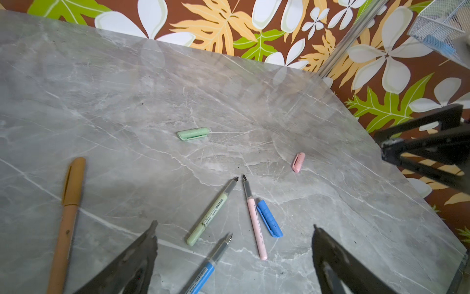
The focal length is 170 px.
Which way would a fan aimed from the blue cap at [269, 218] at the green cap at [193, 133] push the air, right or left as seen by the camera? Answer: left
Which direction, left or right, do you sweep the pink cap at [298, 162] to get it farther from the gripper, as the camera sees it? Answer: right
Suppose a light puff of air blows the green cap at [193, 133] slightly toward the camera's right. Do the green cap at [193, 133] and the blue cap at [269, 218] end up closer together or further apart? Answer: closer together
